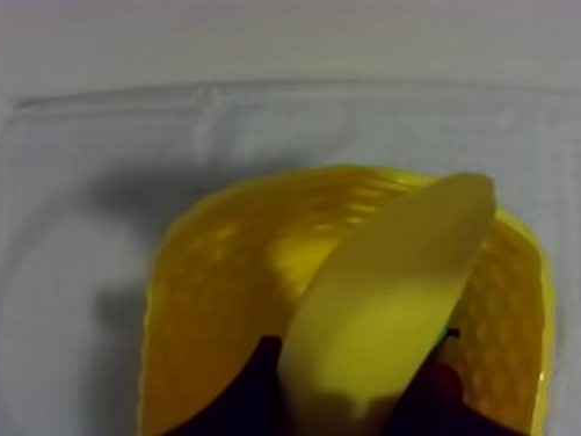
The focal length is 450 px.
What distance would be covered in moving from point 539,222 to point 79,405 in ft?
1.332

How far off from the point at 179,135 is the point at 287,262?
6.16 inches

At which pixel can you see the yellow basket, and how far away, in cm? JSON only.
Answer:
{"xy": [209, 278], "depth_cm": 25.5}

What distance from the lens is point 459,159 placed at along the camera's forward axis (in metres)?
0.330

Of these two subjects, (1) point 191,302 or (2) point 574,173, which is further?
(2) point 574,173

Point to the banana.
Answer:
[387, 303]

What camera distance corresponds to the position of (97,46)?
0.330m

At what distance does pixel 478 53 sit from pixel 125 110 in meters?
0.306

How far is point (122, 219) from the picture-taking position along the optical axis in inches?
14.23

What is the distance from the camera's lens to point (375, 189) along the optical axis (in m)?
0.230

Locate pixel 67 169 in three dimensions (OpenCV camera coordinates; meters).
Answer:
(-0.210, -0.045, 0.383)

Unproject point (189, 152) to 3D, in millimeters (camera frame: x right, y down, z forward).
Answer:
(-84, -55, 366)

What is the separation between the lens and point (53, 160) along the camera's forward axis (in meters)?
0.389

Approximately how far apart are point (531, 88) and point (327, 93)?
17.5cm

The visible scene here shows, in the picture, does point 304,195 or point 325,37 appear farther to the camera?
point 325,37

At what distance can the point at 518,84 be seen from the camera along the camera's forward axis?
326mm

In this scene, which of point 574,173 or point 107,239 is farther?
point 107,239

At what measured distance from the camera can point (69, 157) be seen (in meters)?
0.386

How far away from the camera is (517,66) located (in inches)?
12.01
